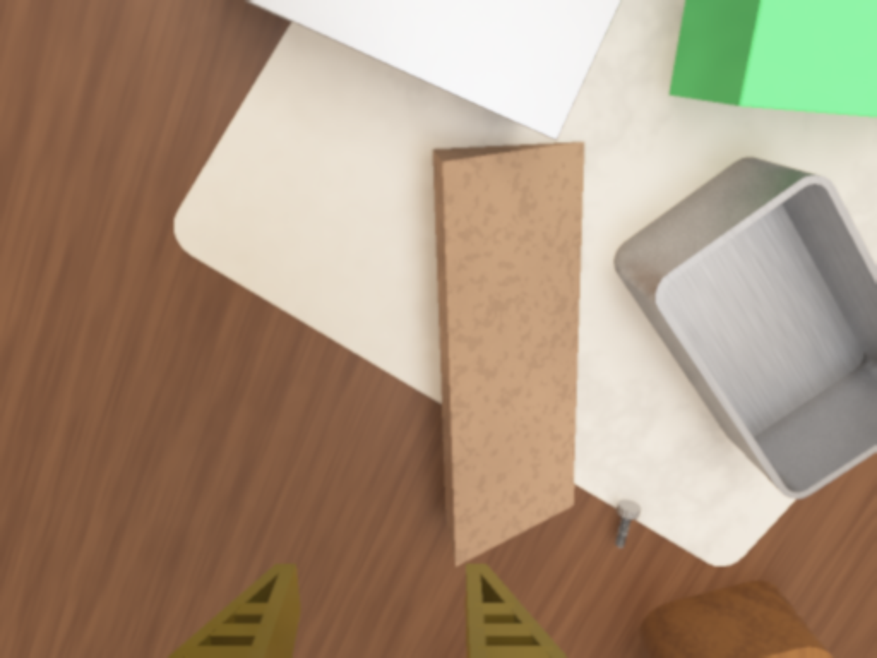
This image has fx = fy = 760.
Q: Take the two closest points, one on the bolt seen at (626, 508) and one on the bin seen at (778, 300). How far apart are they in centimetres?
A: Roughly 4 cm.
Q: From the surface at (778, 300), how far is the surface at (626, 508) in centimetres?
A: Roughly 10 cm.
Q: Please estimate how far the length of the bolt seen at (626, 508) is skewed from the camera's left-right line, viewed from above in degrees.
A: Roughly 82 deg.
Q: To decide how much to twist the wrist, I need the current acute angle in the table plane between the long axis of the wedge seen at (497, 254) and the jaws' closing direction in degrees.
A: Roughly 88 deg.
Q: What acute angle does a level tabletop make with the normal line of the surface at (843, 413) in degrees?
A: Roughly 0 deg.
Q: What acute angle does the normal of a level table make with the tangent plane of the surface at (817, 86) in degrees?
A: Roughly 90 deg.
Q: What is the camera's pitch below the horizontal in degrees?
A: Roughly 69 deg.
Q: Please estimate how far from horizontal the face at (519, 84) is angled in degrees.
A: Roughly 0 deg.
